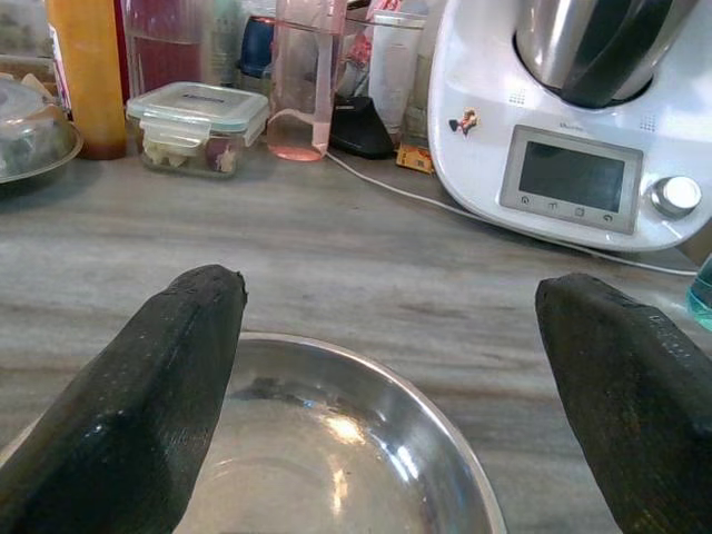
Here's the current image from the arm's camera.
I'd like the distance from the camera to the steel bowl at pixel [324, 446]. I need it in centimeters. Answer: 19.0 centimeters
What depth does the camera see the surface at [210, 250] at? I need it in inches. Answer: 12.9 inches
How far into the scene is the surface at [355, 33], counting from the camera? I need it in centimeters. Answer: 57.2 centimeters
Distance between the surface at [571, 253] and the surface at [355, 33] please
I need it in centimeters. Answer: 37.7 centimeters
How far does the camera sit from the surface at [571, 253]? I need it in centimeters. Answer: 43.1 centimeters
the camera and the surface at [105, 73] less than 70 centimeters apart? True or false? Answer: true
